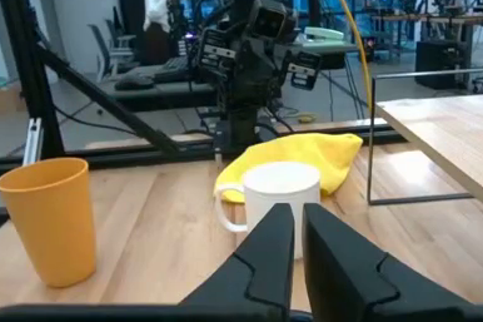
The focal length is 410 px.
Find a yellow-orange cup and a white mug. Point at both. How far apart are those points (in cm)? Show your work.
Yellow-orange cup: at (43, 188), depth ≈ 38.1 cm
White mug: at (279, 182), depth ≈ 43.7 cm
Difference in the image plane ≈ 22.7 cm
Depth difference = 43.7 - 38.1 = 5.6 cm
Straight-line distance = sqrt(difference in the image plane^2 + depth difference^2) = sqrt(22.7^2 + 5.6^2) = 23.4 cm
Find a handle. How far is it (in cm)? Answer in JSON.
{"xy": [234, 227], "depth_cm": 49.8}
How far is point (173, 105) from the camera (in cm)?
115.8
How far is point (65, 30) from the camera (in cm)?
506.8
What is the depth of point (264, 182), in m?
0.438
